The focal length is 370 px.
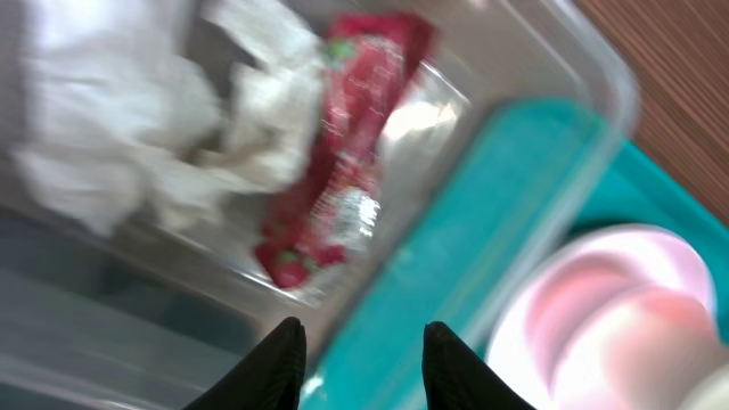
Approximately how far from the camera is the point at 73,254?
203 mm

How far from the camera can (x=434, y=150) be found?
0.22 meters

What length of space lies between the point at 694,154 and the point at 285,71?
28.9cm

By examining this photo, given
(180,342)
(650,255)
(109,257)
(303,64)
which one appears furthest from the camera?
(650,255)

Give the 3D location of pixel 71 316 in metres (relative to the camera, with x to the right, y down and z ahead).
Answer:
(-0.170, 0.064, 0.212)

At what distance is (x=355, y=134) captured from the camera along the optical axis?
0.17 meters

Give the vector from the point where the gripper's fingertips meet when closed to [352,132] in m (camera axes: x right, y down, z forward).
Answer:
(-0.005, -0.067, 0.075)

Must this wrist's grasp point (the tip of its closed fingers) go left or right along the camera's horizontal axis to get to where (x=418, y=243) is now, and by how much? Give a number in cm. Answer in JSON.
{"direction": "right", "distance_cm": 3.4}

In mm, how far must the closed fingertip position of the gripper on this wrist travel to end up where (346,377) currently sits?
183

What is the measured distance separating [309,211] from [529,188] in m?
0.15

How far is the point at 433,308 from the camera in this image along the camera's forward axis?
25.1cm

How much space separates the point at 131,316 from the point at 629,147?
325 mm

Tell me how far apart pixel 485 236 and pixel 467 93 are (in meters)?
0.09

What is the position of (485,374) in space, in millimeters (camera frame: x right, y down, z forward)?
(21, 30, 65)

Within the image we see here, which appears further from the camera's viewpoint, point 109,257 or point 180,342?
point 180,342

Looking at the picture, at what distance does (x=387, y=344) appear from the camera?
0.25 meters

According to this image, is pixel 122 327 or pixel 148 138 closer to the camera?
pixel 148 138

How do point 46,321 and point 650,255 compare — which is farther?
point 650,255

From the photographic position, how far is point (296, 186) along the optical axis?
179mm

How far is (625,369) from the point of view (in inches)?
9.22

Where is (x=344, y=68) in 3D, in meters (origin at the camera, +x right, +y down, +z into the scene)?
(-0.009, -0.061, 0.165)

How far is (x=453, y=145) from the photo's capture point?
0.22m

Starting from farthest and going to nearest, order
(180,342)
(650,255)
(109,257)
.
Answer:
(650,255)
(180,342)
(109,257)

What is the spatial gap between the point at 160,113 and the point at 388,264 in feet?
0.50

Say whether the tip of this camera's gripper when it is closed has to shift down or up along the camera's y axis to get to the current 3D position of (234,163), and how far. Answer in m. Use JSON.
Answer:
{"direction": "up", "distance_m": 0.054}

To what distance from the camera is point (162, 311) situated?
0.722 feet

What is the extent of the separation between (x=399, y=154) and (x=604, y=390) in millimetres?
200
